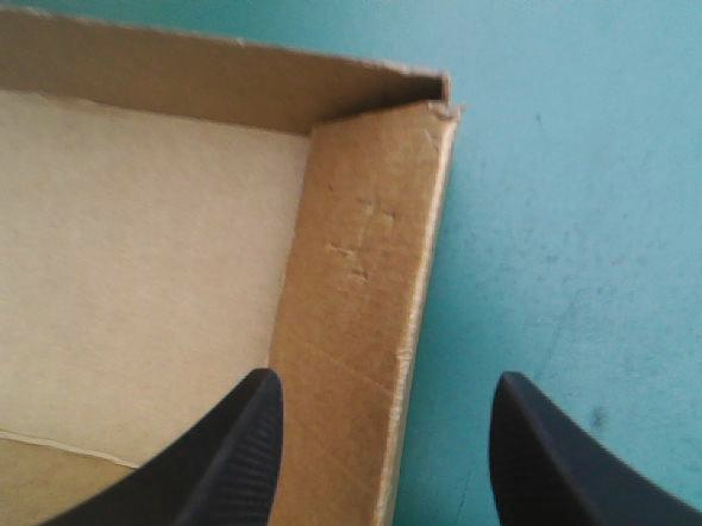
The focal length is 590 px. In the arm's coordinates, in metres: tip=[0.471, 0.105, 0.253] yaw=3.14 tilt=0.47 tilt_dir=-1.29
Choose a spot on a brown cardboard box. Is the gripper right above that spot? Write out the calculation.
Brown cardboard box: pixel (220, 205)
Where the gripper would land: (410, 378)
Error right in the image ≈ -0.101 m
Error up in the image ≈ 0.071 m
Image right, in the arm's axes = (cos(yaw), sin(yaw)) = (cos(3.14), sin(3.14)) = (-1.000, 0.002)
Image up, in the arm's axes = (-sin(yaw), cos(yaw)) = (-0.002, -1.000)
Move = error right × image right + error up × image up = -0.101 × (-1.000, 0.002) + 0.071 × (-0.002, -1.000) = (0.101, -0.071) m
New position = tip + move = (0.471, 0.105) + (0.101, -0.071) = (0.572, 0.034) m
Length of the move = √(0.101² + (-0.071)²) = 0.123 m
Lined up (within 0.02 m)? 0.123 ≥ 0.02, so no
